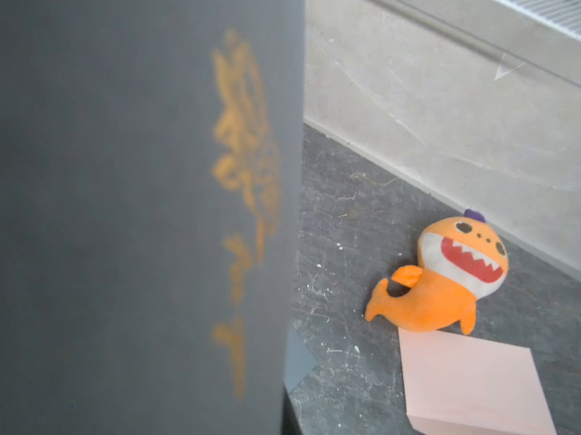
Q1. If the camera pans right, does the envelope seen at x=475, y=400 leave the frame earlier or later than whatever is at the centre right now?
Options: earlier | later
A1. later

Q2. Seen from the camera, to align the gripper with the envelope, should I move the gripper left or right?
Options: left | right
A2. right

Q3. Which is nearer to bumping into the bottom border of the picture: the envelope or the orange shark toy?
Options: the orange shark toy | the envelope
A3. the envelope

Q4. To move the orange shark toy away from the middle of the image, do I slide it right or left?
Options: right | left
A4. right

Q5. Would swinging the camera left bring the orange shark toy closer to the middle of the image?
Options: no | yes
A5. no

